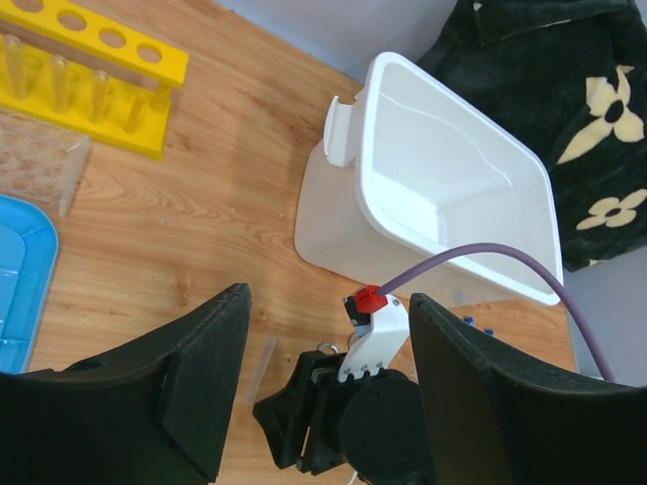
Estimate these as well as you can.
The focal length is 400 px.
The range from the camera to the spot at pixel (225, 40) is 21.6 inches.
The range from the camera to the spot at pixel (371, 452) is 8.3 inches.
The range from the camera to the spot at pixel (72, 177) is 15.2 inches.
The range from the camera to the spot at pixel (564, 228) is 27.3 inches.
